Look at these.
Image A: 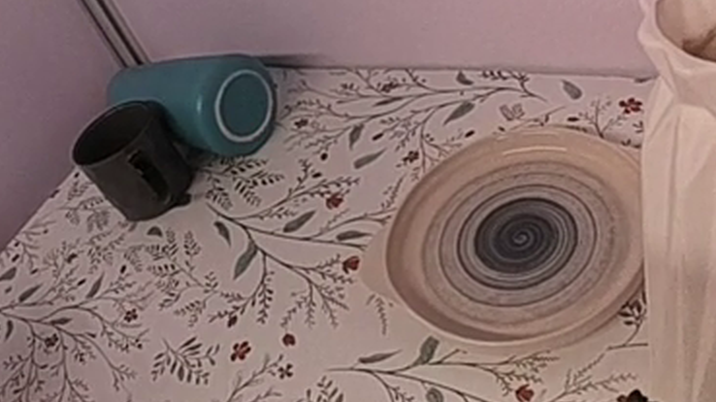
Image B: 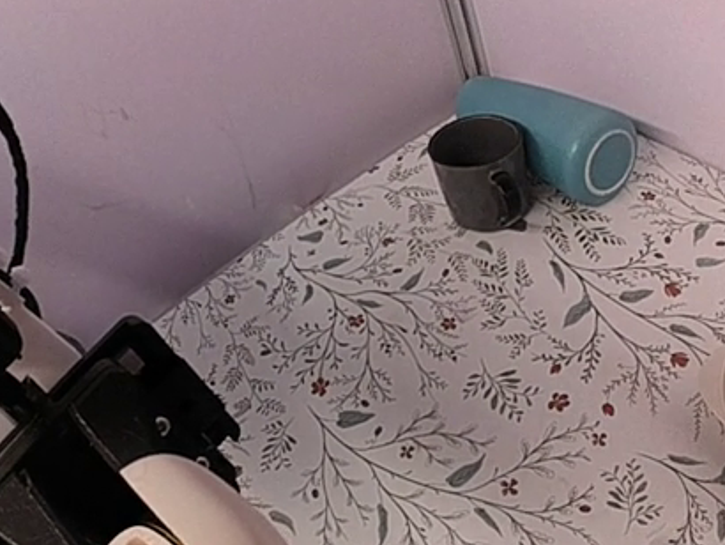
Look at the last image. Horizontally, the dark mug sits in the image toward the right.
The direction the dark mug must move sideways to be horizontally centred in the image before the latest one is right.
